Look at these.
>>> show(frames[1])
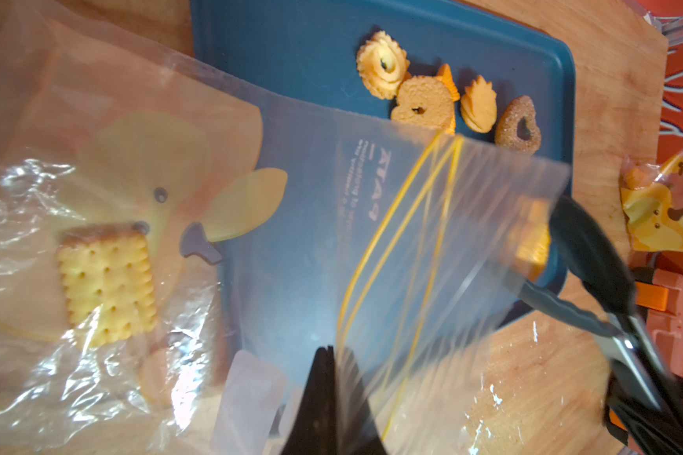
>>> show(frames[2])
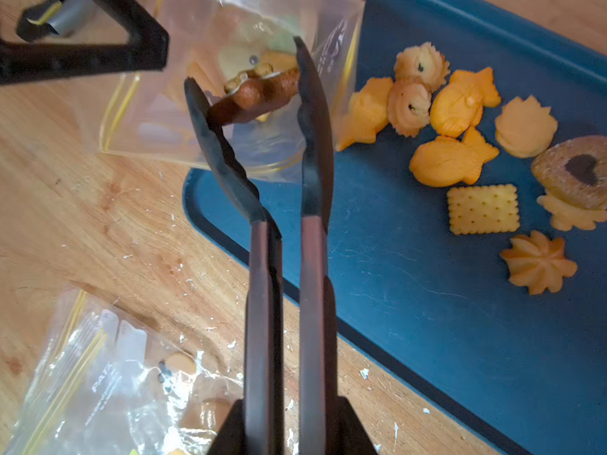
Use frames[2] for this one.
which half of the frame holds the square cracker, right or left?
right
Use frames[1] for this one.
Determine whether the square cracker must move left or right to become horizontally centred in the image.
right
